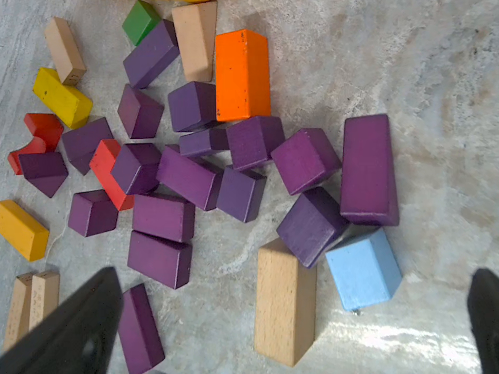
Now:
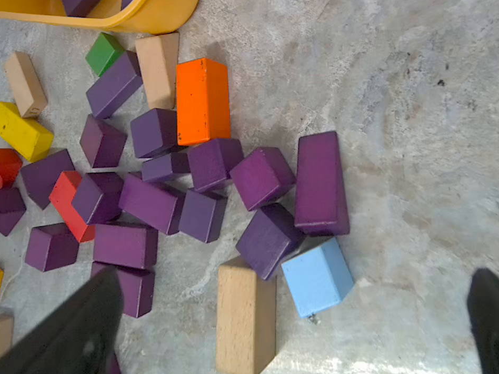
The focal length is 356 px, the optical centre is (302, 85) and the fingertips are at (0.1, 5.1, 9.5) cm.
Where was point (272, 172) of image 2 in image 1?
[317, 156]
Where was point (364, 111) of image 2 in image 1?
[420, 93]
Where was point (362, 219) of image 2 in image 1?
[413, 211]
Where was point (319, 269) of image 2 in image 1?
[366, 262]
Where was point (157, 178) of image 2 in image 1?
[195, 153]
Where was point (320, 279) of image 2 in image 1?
[368, 272]
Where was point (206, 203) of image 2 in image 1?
[244, 181]
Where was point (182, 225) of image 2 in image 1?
[219, 202]
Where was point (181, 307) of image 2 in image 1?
[218, 282]
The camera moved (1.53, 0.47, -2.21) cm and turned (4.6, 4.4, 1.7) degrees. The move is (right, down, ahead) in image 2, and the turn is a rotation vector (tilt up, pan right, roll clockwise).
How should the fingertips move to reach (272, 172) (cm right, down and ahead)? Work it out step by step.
Match in image 1: (317, 156)
Lens distortion: small
Without the rotation = (317, 156) rotated by (-4.6, -4.4, -1.7) degrees = (292, 186)
Parallax in x = 292 − 272 = 20 px
Pixels from centre = 292 − 302 = -10 px
Depth = (focal length × move right − pixels from centre × move ahead) ÷ parallax = (356 × 1.53 − (-10) × (-2.21)) ÷ 20 = (544.68 − 22.1) ÷ 20 = 522.58 ÷ 20 = 26.1 cm
Right of the camera ≈ -2.3 cm
Down from the camera ≈ 6.0 cm
Offset = (right, down, depth) − fingertips = (-2.3, 6.0, 26.1) − (0.1, 5.1, 9.5) = (-2.4, 0.9, 16.6) cm
If I closed now, would that point be between the fingertips? no
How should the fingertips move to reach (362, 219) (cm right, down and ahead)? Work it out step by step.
Match in image 1: (413, 211)
Lens distortion: small
Without the rotation = (413, 211) rotated by (-4.6, -4.4, -1.7) degrees = (391, 238)
Parallax in x = 391 − 362 = 29 px
Pixels from centre = 391 − 302 = 89 px
Depth = (focal length × move right − pixels from centre × move ahead) ÷ parallax = (356 × 1.53 − 89 × (-2.21)) ÷ 29 = (544.68 − (-196.69)) ÷ 29 = 741.37 ÷ 29 = 25.6 cm
Right of the camera ≈ 4.3 cm
Down from the camera ≈ 9.0 cm
Offset = (right, down, depth) − fingertips = (4.3, 9.0, 25.6) − (0.1, 5.1, 9.5) = (4.2, 3.9, 16.1) cm
If I closed now, would that point be between the fingertips? no
